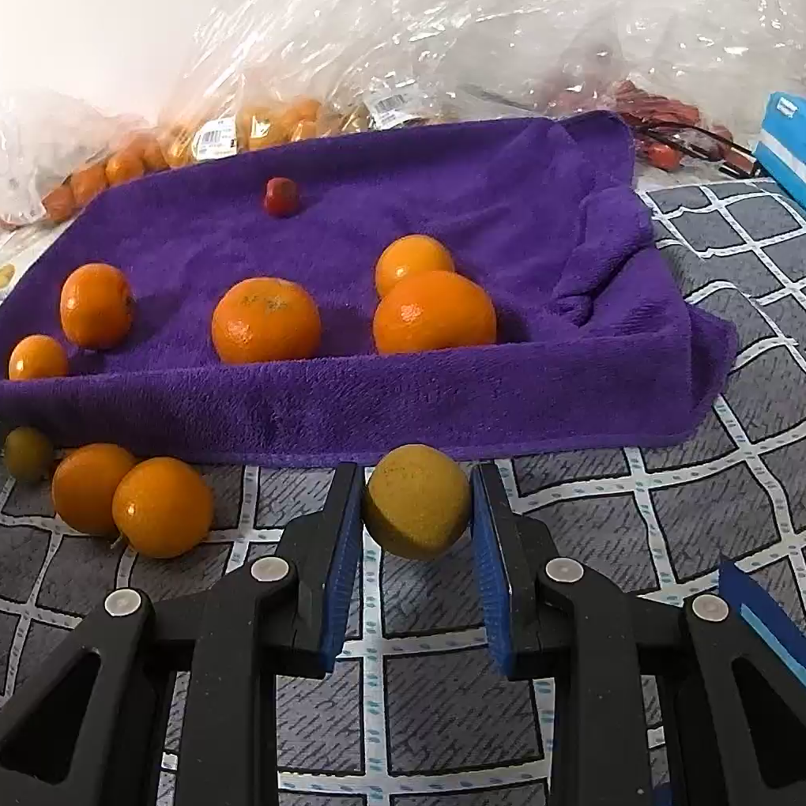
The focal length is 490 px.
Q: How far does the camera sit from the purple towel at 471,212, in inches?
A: 9.9 in
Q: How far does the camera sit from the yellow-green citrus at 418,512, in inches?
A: 4.1 in
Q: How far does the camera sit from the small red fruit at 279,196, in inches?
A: 10.6 in
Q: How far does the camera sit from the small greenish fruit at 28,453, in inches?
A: 5.8 in
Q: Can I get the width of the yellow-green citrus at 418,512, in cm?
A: 2.6 cm
